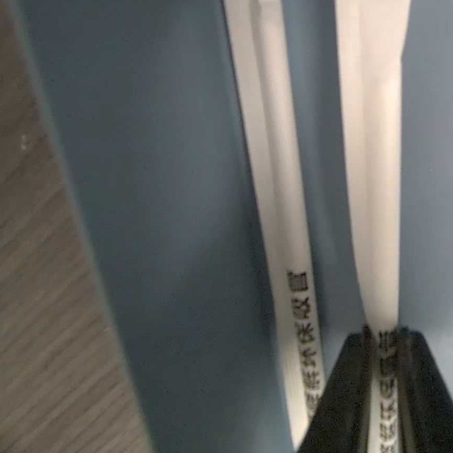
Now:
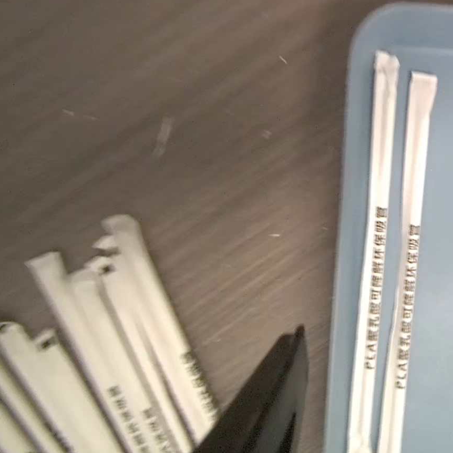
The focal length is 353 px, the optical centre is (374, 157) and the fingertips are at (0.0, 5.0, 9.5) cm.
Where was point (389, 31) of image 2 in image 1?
out of view
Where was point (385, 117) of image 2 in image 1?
[265, 76]
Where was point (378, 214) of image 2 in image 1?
[291, 286]
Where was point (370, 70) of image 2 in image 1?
out of view
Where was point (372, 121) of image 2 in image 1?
[237, 88]
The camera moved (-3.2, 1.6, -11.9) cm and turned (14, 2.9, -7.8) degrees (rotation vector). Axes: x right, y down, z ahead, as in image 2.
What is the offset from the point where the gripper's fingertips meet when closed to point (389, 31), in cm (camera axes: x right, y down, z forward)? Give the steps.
Same point in image 1: out of view, so can't triangulate
Depth ≈ 18.4 cm
Right of the camera ≈ 0.8 cm
Down from the camera ≈ -6.2 cm
From the fingertips = (right, down, depth) − fingertips = (0.8, -6.2, 18.4) − (0.0, 5.0, 9.5) = (0.8, -11.2, 8.9) cm
Would the fingertips close on that exact spot? no
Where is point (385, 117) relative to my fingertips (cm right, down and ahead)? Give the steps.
Same point in image 1: (265, 76)
Lens distortion: small
With the camera's turn undone = (265, 76) rotated by (-14, -2.9, 7.8) degrees = (255, 148)
Shift in x = 255 − 385 = -130 px
Pixels from centre = 255 − 374 = -119 px
Depth = (focal length × move right − pixels from centre × move ahead) / shift = (353 × (-3.2) − (-119) × (-11.9)) / (-130) = (-1129.6 − 1416.1) / (-130) = -2545.7 / (-130) = 19.6 cm
Right of the camera = (x − centre x) × depth / focal length = (385 − 374) × 19.6 / 353 = 0.6 cm
Down from the camera = (y − centre y) × depth / focal length = (117 − 157) × 19.6 / 353 = -2.2 cm
From the fingertips = (right, down, depth) − fingertips = (0.6, -2.2, 19.6) − (0.0, 5.0, 9.5) = (0.6, -7.2, 10.1) cm
Would the fingertips close on that exact spot? no
